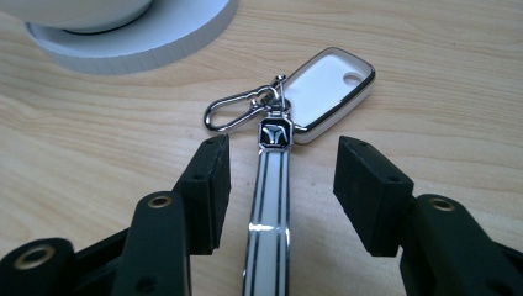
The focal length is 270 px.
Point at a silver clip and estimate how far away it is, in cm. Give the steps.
Location: (262, 95)
Edge pixels: (204, 122), (278, 94)
Span in pixels = sqrt((278 - 204)^2 + (122 - 94)^2) = 79 px
Real span ≈ 4.6 cm
Depth = focal length * real span / span in pixels = 270 * 4.6 / 79 = 15.7 cm
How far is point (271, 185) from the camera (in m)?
0.099
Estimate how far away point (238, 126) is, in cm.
15.8
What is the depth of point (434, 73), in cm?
17.7
